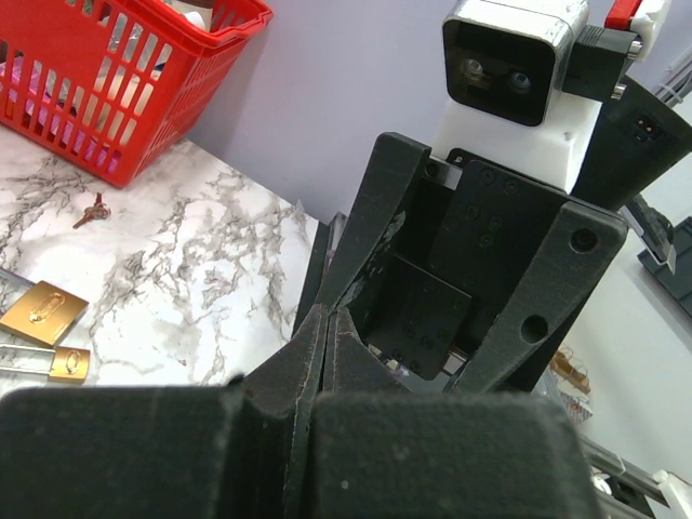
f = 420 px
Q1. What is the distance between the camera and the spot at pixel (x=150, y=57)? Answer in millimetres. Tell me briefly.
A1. 422 mm.

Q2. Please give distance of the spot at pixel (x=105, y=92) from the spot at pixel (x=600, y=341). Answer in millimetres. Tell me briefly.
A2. About 2817 mm.

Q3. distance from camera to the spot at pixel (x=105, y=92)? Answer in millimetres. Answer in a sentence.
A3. It's about 451 mm away.

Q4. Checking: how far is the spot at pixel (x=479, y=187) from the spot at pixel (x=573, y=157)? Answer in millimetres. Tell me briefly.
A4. Roughly 35 mm.

